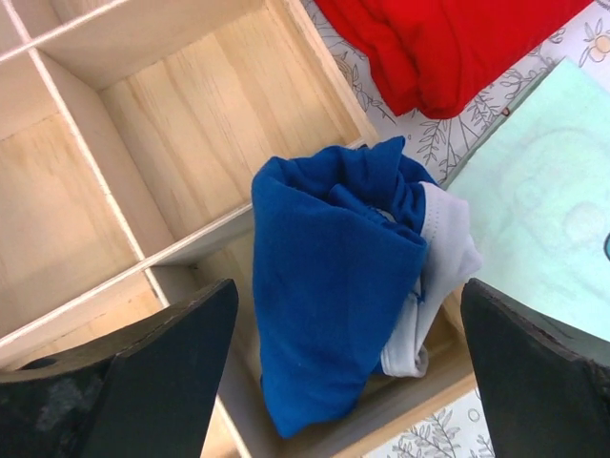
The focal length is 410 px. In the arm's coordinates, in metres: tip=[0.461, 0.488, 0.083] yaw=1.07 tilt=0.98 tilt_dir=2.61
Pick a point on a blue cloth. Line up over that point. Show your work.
Blue cloth: pixel (340, 255)
Spot straight below the gripper: (346, 284)
Error right in the picture: about -0.002 m
Error up in the picture: about 0.010 m
Picture right, in the arm's axes = (cos(yaw), sin(yaw)) = (cos(1.07), sin(1.07)) = (0.480, 0.877)
Picture up, in the arm's axes = (-sin(yaw), cos(yaw)) = (-0.877, 0.480)
Move = error right * picture right + error up * picture up = -0.002 * (0.480, 0.877) + 0.010 * (-0.877, 0.480) = (-0.010, 0.003) m
New position = tip + move = (0.461, 0.488) + (-0.010, 0.003) = (0.451, 0.491) m
Distance to move = sqrt((-0.010)^2 + 0.003^2) = 0.010 m
Lined up to begin with (within 0.02 m)? 0.010 < 0.02, so yes
